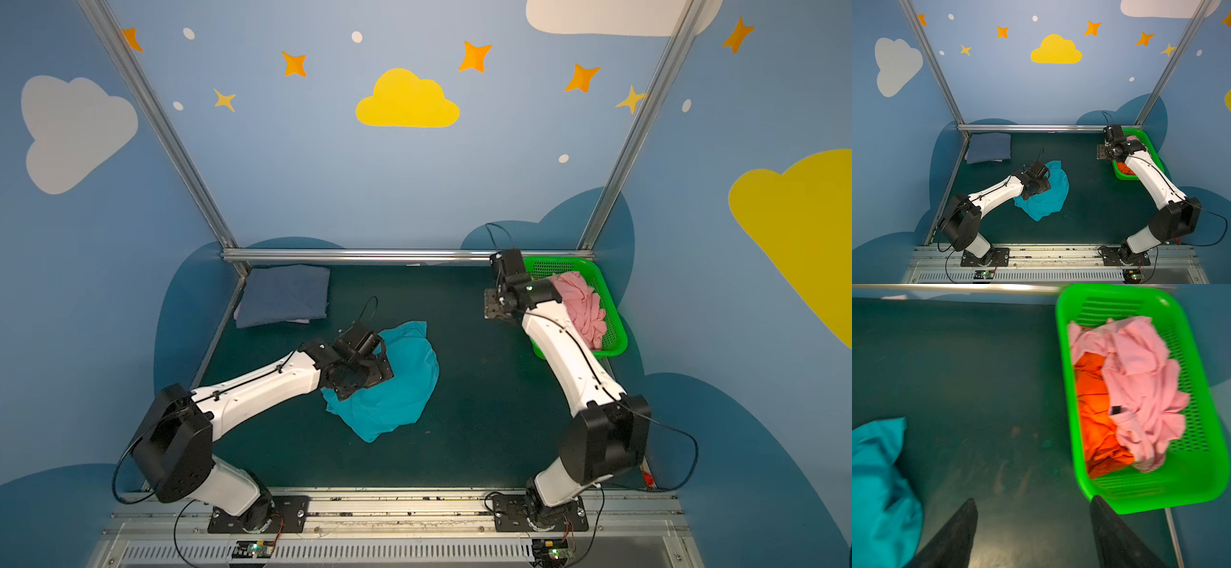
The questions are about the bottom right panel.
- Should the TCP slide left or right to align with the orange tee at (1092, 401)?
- Right
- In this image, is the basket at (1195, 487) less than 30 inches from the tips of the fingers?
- Yes
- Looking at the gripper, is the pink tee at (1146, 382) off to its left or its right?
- Right
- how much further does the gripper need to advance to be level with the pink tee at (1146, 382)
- 23.9 centimeters
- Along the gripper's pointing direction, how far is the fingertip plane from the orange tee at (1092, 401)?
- 22.9 centimeters
